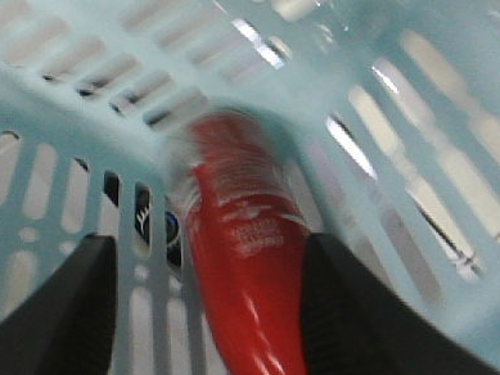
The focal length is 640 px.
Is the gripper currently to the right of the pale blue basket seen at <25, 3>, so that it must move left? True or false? True.
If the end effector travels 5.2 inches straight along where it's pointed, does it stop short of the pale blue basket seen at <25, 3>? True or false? True.
